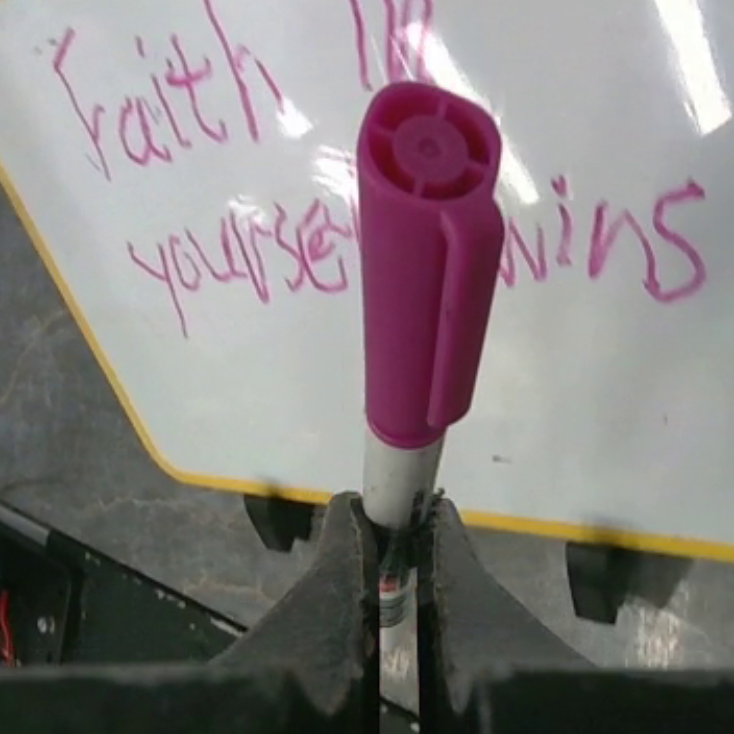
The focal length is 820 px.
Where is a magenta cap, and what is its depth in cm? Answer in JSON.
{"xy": [428, 147], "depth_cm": 6.5}
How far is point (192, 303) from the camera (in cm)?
30.4
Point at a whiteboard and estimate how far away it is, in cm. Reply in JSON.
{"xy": [163, 78], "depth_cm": 24.5}
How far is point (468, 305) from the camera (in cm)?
7.4
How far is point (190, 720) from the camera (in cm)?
3.3
